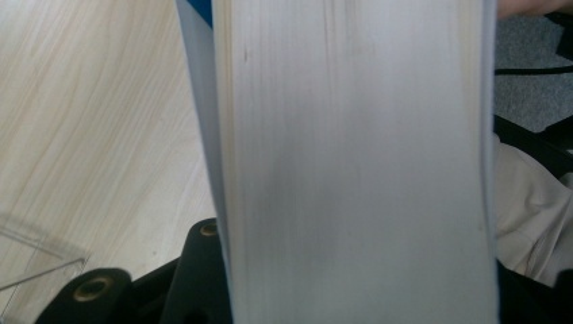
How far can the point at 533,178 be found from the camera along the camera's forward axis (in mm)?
371

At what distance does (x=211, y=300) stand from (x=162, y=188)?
24.7 centimetres

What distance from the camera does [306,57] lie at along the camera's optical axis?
58mm

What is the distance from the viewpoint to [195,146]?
28.9cm

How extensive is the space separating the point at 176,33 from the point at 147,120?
96 mm

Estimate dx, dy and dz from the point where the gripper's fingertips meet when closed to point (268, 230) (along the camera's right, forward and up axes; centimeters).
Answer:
(-1.3, -5.4, -0.6)

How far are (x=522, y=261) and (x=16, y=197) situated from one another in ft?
1.76

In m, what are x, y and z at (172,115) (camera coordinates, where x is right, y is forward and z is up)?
(-0.114, 0.292, 0.047)

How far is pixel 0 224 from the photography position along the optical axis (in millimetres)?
273

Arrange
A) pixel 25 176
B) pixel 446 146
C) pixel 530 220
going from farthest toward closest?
1. pixel 530 220
2. pixel 25 176
3. pixel 446 146

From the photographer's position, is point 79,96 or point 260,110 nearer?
point 260,110

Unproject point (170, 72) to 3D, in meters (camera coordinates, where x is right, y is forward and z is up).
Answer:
(-0.117, 0.296, 0.092)

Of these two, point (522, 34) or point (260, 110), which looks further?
point (522, 34)

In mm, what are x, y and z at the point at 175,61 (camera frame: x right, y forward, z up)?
(-114, 297, 103)

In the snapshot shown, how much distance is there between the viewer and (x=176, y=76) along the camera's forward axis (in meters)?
0.30

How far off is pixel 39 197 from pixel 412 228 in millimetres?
341

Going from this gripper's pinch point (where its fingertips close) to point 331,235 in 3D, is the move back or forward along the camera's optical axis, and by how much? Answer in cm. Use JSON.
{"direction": "back", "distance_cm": 5.5}

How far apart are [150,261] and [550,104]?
4.466ft

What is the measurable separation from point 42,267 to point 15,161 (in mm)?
105

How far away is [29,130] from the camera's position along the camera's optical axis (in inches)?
11.13

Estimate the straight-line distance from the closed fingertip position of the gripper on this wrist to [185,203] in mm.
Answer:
204

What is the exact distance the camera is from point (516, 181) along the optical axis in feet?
1.22

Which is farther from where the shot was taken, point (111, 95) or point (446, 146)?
point (111, 95)

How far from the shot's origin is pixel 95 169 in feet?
0.93

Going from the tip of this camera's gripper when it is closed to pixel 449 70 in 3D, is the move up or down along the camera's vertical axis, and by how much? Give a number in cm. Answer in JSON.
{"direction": "up", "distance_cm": 2.6}

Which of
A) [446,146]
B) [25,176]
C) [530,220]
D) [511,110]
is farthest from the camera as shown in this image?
[511,110]

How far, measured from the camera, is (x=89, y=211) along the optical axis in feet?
0.91
